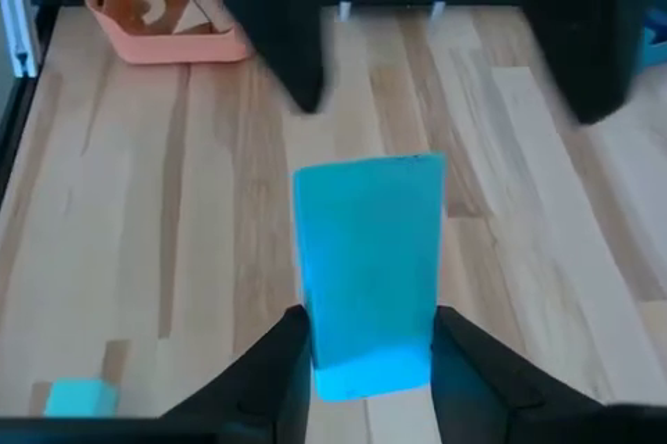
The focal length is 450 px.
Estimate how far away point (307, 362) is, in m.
0.093
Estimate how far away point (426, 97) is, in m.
0.446
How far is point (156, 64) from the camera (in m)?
0.448
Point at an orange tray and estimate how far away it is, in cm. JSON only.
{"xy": [147, 43], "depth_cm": 42.3}
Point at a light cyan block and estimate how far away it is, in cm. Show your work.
Position in the image: (365, 201)
Edges: (303, 283), (435, 273)
Apparent span = √((435 − 303)² + (283 − 273)²) = 132 px
Physical span ≈ 2.8 cm
Distance = focal length × physical span / apparent span = 450 × 2.8 / 132 = 9.5 cm
